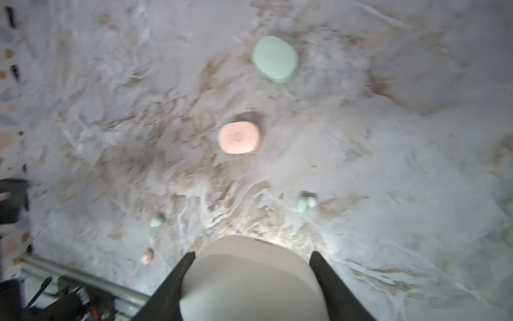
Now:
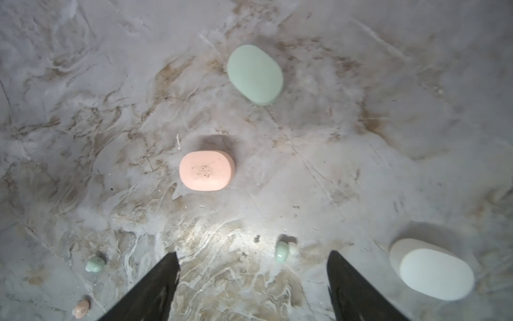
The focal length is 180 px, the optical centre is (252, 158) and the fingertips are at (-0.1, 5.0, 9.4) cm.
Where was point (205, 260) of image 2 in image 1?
[239, 217]
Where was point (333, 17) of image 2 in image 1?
[339, 4]
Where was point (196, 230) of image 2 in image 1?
[231, 191]
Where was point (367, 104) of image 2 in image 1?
[373, 71]
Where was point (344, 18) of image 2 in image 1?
[348, 3]
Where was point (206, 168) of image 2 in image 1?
[238, 134]
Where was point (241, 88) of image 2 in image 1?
[263, 70]
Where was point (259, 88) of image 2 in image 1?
[277, 68]
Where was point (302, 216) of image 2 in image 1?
[319, 174]
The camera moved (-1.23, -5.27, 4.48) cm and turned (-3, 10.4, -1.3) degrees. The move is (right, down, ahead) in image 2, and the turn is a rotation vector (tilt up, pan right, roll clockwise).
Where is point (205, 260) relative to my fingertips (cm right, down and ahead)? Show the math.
Match in image 1: (239, 217)
Lens distortion: small
Without the rotation = (239, 217) rotated by (3, -10.4, 1.3) degrees = (205, 208)
Parallax in y = 208 - 260 = -52 px
Pixels from centre = 208 - 158 = 50 px
Depth = (focal length * move down - pixels from centre * move ahead) / parallax = (180 * (-5.27) - 50 * 4.48) / (-52) = (-948.6 - 224) / (-52) = -1172.6 / (-52) = 22.5 cm
Right of the camera: about -5.9 cm
Down from the camera: about 12.0 cm
Offset = (right, down, depth) - fingertips = (-5.9, 12.0, 22.5) - (-0.1, 5.0, 9.4) = (-5.8, 7.0, 13.1) cm
Between the fingers? no
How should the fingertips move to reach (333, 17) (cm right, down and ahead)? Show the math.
Match in image 1: (339, 4)
Lens distortion: small
Without the rotation = (339, 4) rotated by (3, -10.4, 1.3) degrees = (308, 0)
Parallax in x = 308 - 333 = -25 px
Pixels from centre = 308 - 252 = 56 px
Depth = (focal length * move right - pixels from centre * move ahead) / parallax = (180 * (-1.23) - 56 * 4.48) / (-25) = (-221.4 - 250.88) / (-25) = -472.28 / (-25) = 18.9 cm
Right of the camera: about 8.5 cm
Down from the camera: about -14.0 cm
Offset = (right, down, depth) - fingertips = (8.5, -14.0, 18.9) - (-0.1, 5.0, 9.4) = (8.6, -19.0, 9.5) cm
Between the fingers? no
